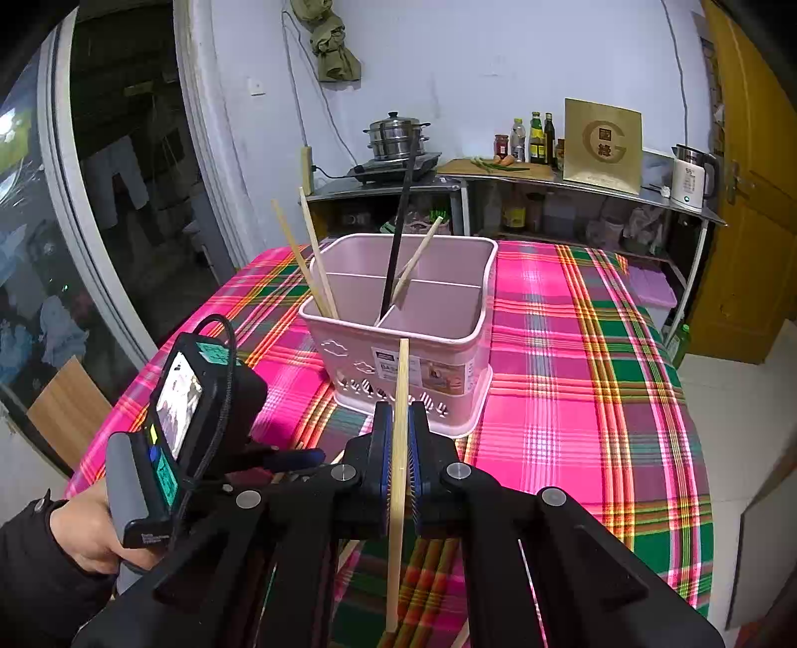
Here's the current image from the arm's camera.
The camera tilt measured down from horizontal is 37 degrees.
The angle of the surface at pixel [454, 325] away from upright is 4 degrees.
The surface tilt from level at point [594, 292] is 0 degrees.
